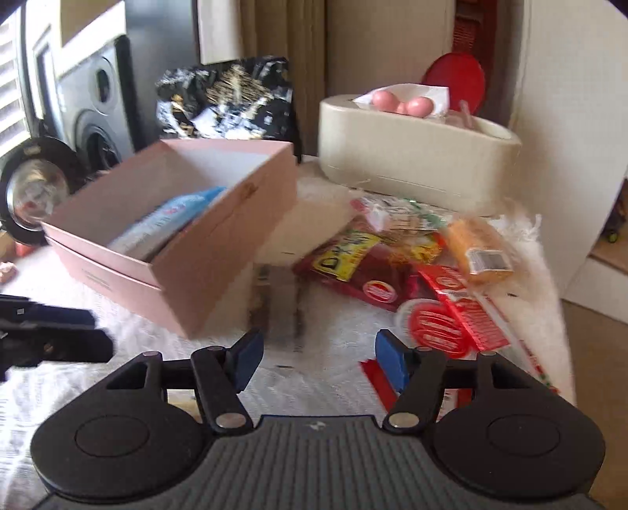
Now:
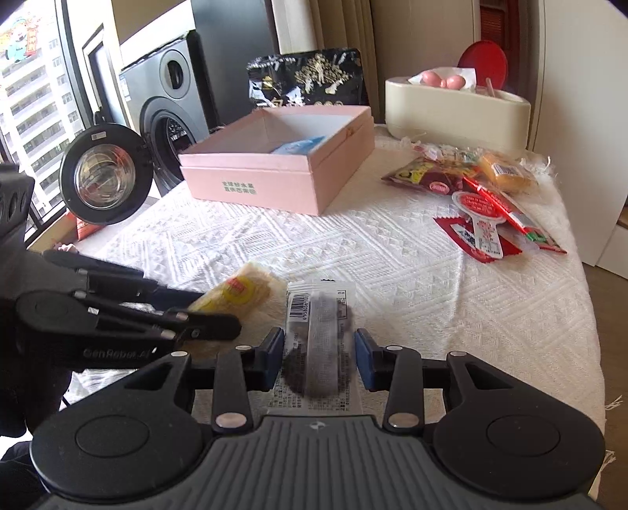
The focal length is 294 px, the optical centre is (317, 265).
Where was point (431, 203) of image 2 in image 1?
[364, 319]
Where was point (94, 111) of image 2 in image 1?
[39, 119]
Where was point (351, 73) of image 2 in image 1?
[276, 90]
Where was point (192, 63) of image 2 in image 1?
[120, 73]
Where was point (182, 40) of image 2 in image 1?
[110, 47]
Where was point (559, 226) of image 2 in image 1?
[550, 339]
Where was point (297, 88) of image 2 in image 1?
[209, 111]
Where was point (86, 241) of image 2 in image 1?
[26, 260]
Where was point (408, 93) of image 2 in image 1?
[351, 121]
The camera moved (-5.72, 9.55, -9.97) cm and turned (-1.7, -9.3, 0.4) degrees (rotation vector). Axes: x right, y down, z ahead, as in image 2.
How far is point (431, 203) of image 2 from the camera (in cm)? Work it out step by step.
In image 1: (364, 319)
Lens distortion: too large to triangulate
Depth ≈ 29.3 cm
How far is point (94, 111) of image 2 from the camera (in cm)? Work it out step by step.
In image 1: (39, 119)
Lens distortion: too large to triangulate
Depth ≈ 125.6 cm
